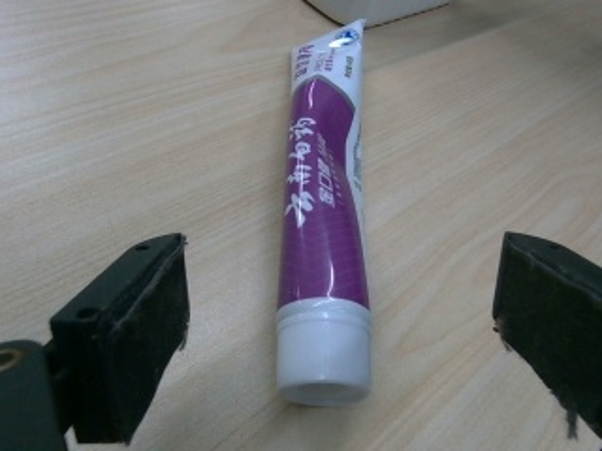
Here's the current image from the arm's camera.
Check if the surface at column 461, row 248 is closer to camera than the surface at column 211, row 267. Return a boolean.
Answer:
false
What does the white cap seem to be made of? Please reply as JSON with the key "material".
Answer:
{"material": "plastic"}
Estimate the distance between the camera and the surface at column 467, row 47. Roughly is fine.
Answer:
0.29 m
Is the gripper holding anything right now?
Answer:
No, nothing
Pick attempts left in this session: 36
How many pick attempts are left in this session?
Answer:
36 pick attempts
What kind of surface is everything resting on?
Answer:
A light wood-grain tabletop
